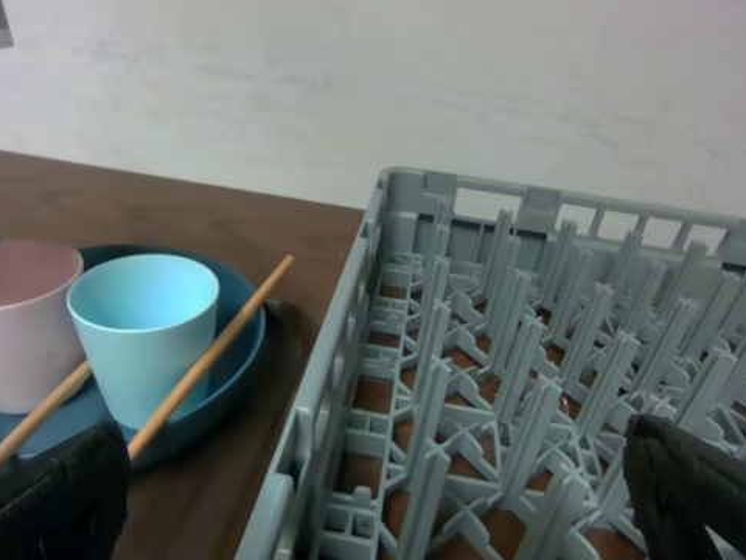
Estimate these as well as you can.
Input: How far is the fingertip position from the pale pink cup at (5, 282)?
Output: 11.5 in.
